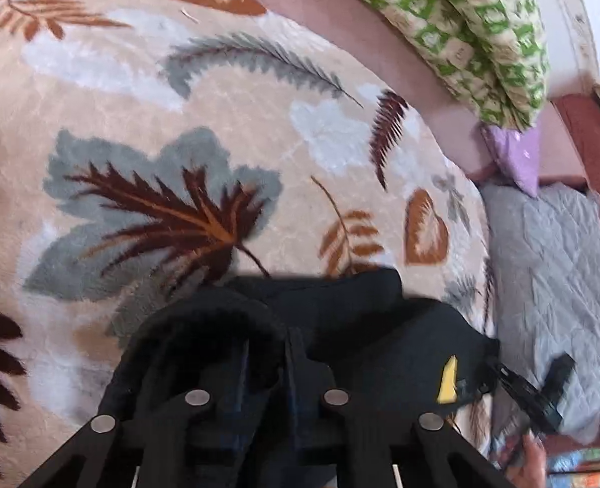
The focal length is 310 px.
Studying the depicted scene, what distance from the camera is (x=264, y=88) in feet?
0.781

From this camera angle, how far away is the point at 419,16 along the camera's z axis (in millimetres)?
268

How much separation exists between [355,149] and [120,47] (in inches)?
9.26

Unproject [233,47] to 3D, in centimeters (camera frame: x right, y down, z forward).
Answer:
(-5.3, -17.3, 22.8)

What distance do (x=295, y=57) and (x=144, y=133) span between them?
8.41 inches

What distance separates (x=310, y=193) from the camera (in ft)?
0.788

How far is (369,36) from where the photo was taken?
0.346 meters

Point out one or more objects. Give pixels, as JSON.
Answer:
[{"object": "black knit pants", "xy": [331, 325]}, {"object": "grey quilted cover", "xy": [547, 280]}]

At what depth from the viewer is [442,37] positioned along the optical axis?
0.952 ft

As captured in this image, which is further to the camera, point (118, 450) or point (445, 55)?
point (445, 55)

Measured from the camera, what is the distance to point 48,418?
8.4 centimetres

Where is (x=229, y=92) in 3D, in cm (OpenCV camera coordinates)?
(-5.1, -11.6, 21.0)

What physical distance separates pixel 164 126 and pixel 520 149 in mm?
679

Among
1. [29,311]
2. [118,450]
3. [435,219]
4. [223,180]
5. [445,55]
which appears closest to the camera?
[118,450]

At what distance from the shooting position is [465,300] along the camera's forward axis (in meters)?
0.432

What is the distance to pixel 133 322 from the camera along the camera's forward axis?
128mm

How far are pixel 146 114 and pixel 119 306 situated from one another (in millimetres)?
114

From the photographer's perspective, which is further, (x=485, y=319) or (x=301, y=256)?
(x=485, y=319)
